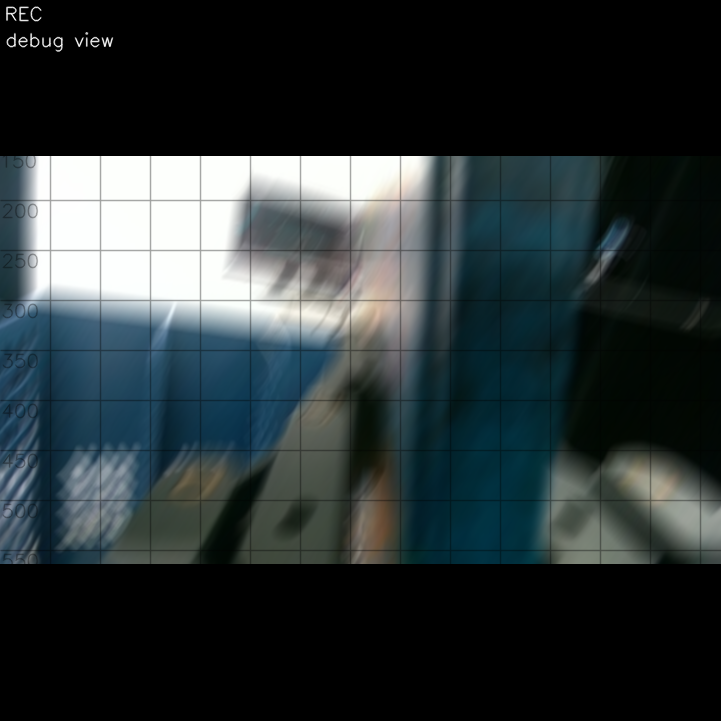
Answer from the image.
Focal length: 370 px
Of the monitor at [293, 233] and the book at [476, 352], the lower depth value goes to the book.
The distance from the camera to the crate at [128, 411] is twelve inches.
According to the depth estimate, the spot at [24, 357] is ten inches from the camera.
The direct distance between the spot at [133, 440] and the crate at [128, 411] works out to one inch.
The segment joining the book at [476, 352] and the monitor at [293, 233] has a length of seventy inches.
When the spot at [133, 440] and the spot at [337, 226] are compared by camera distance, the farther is the spot at [337, 226].
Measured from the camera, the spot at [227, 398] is thirteen inches away.
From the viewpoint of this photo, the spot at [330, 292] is seventy-three inches away.
